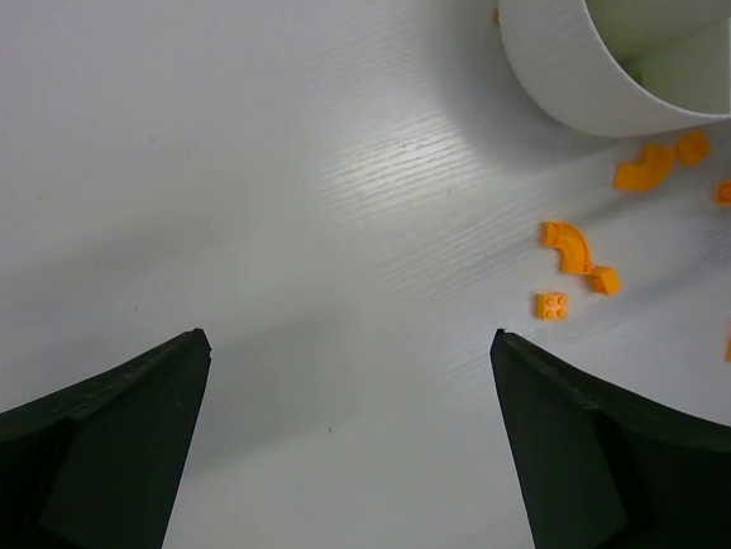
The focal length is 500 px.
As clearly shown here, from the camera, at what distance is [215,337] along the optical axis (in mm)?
284

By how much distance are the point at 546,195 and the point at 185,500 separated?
28.7 cm

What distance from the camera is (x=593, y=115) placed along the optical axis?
0.246 meters

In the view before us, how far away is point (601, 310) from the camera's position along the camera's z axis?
32.5 centimetres

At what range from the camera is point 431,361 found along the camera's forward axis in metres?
0.308

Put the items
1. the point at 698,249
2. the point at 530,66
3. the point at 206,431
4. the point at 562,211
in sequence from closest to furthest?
the point at 530,66 < the point at 206,431 < the point at 562,211 < the point at 698,249

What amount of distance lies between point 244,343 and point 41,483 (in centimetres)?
21.3

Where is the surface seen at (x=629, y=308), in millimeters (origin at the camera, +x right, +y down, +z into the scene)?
(177, 23, 328)

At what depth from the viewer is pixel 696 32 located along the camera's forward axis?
0.222 m

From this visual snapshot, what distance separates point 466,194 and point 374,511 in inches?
8.18

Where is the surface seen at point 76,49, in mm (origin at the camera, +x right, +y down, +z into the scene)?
(-148, -115, 255)

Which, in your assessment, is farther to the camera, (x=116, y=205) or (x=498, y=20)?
(x=498, y=20)

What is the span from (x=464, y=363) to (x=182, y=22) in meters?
0.253

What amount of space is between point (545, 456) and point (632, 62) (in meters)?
0.244

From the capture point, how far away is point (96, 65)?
25.8cm

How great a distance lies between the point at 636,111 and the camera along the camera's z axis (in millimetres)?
225

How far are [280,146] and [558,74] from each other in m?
0.149

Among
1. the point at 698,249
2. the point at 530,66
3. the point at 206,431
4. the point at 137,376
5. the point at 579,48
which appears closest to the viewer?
the point at 137,376

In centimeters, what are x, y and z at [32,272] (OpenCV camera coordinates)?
(-17.8, -0.1, 26.3)

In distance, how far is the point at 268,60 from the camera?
0.272 metres

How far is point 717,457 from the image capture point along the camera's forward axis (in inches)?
2.08

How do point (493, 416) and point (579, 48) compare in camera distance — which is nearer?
point (579, 48)
